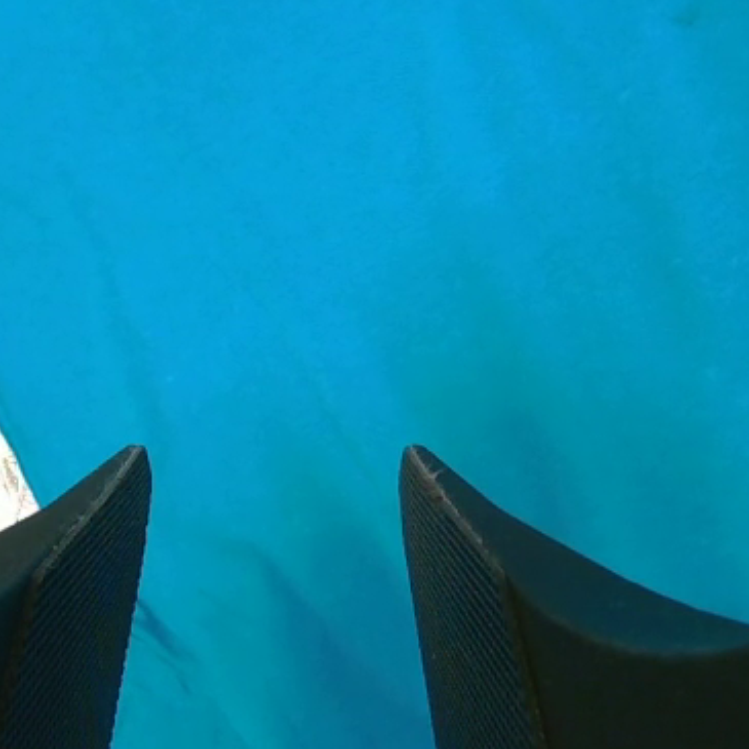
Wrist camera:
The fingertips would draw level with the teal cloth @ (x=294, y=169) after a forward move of 13.8 cm.
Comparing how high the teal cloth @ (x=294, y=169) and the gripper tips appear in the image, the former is higher.
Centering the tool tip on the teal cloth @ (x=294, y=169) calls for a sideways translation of 0.5 cm right.
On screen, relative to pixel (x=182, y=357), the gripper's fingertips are lower.
